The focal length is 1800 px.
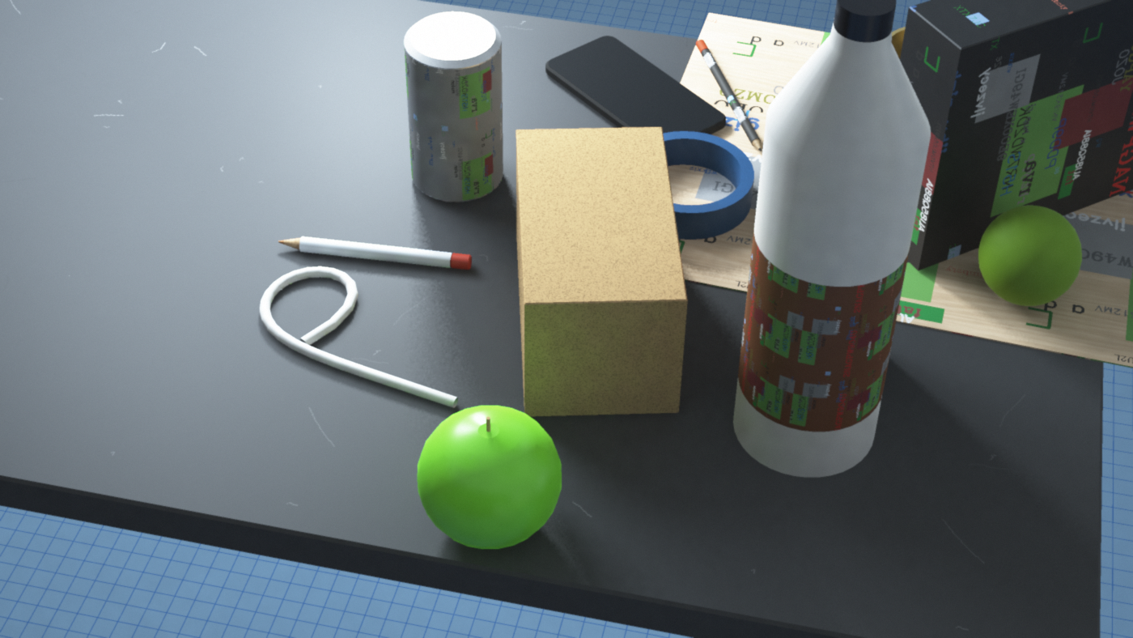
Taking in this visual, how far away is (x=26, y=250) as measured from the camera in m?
1.238

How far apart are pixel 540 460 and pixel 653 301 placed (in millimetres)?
123

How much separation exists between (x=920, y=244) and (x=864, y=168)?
0.298 m

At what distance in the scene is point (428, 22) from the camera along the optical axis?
4.043 feet

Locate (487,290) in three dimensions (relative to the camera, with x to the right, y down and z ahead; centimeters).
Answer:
(-5.3, -1.9, 121.4)

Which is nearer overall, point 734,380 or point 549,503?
point 549,503

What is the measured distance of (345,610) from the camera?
2201 millimetres

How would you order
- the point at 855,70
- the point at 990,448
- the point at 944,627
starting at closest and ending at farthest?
the point at 855,70 → the point at 944,627 → the point at 990,448

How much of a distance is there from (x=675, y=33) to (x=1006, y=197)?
6.396 feet

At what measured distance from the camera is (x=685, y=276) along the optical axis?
1226 mm

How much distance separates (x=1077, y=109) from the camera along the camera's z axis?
120.7cm

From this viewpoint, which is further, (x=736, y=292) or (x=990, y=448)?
(x=736, y=292)

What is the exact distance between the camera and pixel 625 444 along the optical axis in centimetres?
111.2

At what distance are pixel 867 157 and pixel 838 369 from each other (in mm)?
149

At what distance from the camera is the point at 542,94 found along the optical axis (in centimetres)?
138.0

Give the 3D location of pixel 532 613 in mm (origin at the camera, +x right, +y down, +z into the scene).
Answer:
(-42, 359, 2201)

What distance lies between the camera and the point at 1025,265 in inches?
45.84
